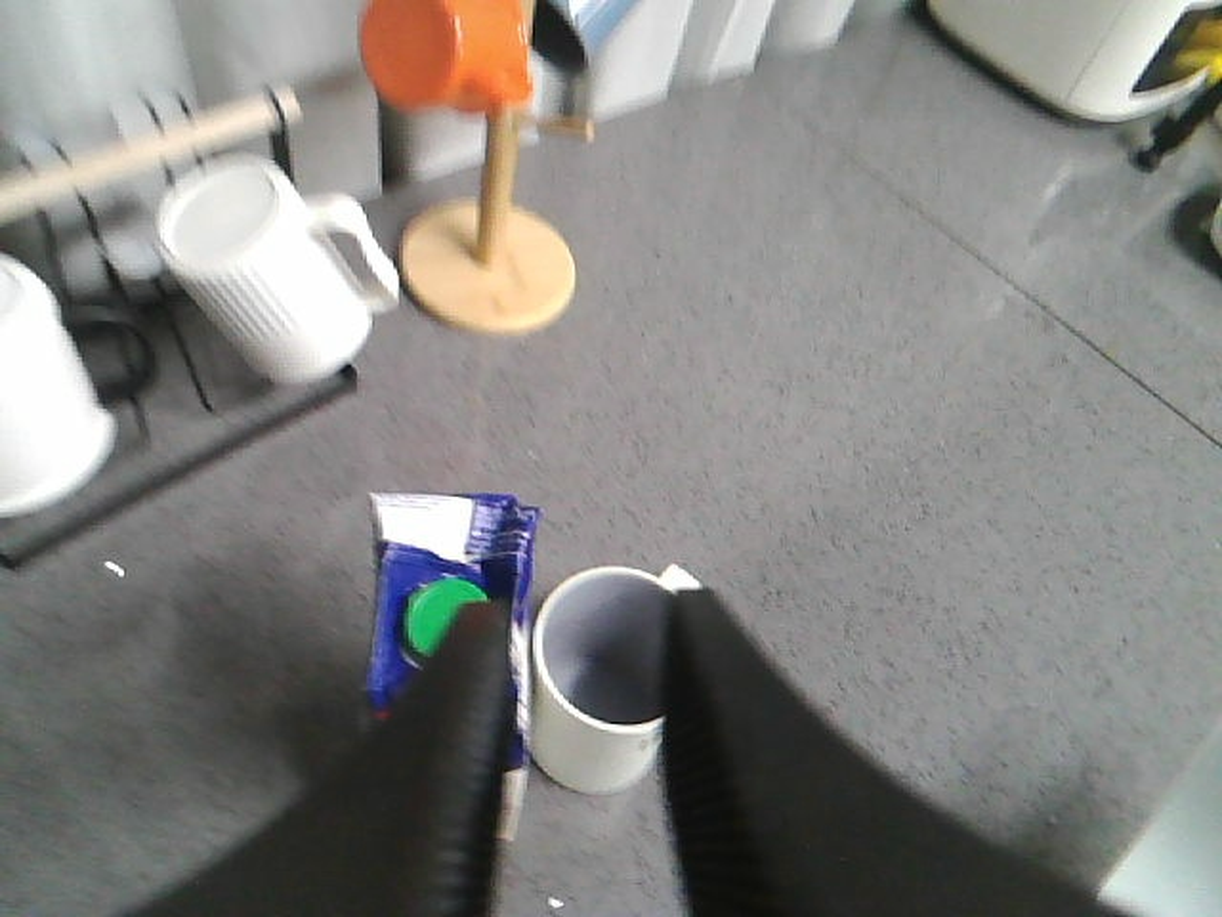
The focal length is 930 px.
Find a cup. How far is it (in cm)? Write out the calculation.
Position in the image: (249, 247)
Endpoints: (212, 317), (350, 197)
Apparent span = sqrt((350 - 212)^2 + (317 - 197)^2) = 183 px
Actual span: about 9.6 cm
Distance = focal length * actual span / apparent span = 930 * 9.6 / 183 = 48.8 cm
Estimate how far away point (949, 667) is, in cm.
57.0
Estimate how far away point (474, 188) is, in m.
0.782
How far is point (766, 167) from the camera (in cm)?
85.2
